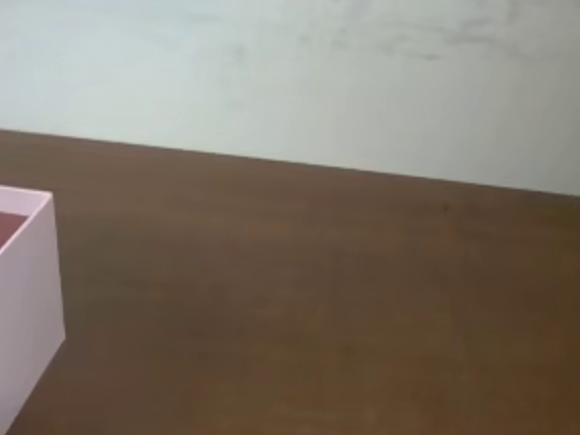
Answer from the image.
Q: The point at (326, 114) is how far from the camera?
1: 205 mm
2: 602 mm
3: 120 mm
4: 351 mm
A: 2
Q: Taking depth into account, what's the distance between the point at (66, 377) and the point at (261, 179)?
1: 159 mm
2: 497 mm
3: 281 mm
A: 3
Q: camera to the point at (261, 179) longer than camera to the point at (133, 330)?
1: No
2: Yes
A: 2
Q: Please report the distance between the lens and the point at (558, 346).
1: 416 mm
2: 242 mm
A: 1
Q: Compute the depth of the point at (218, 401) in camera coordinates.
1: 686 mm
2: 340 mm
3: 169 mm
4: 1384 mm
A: 2
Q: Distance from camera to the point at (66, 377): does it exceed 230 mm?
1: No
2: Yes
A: 2
